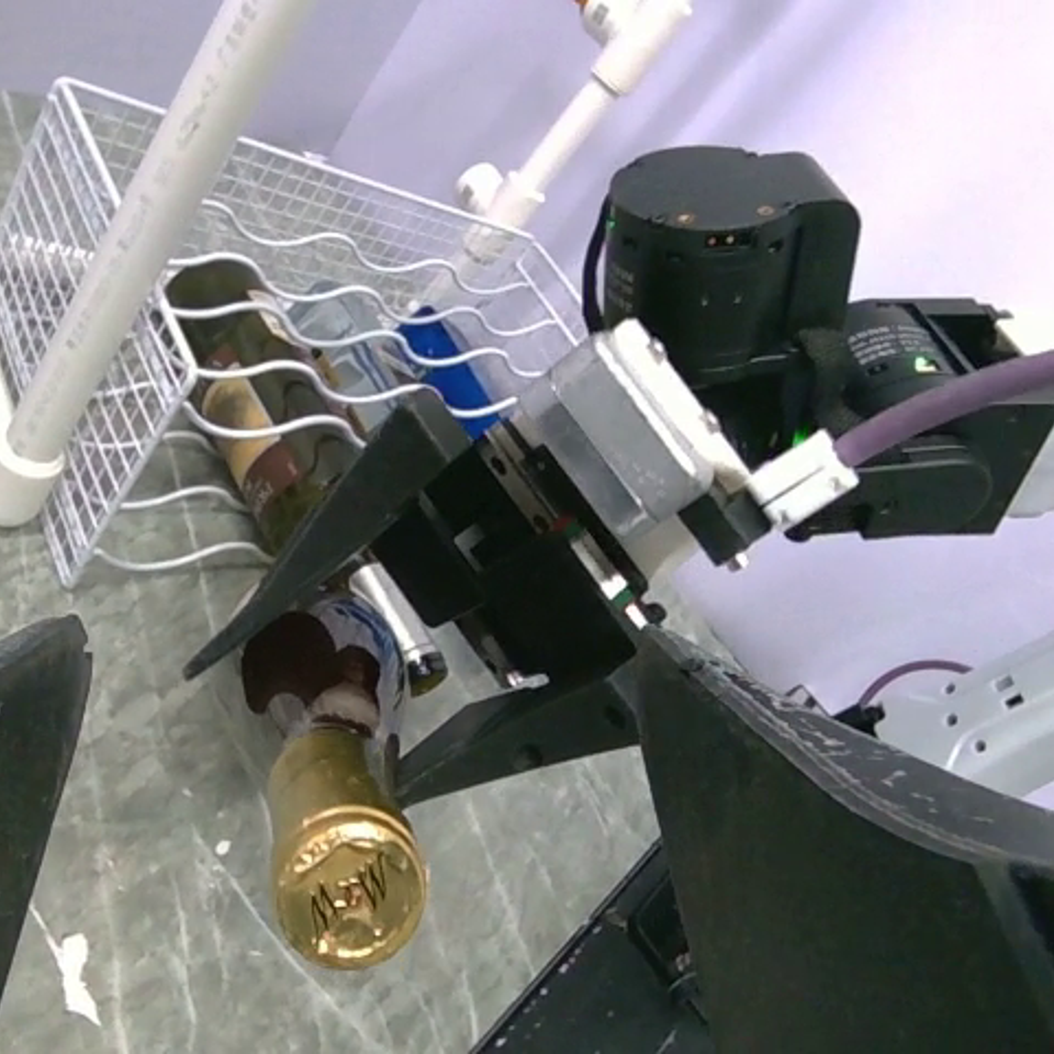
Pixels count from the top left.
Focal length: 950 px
Suppose a lens blur is added that grows stronger with distance from the camera. Which of the bottle at (319, 668) or the gold foil cap at (343, 850) would be more blurred? Return JSON.
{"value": "the bottle"}
Which side border of the image, left or right, has less space between it and the gold foil cap at (343, 850)? Return JSON.
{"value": "left"}
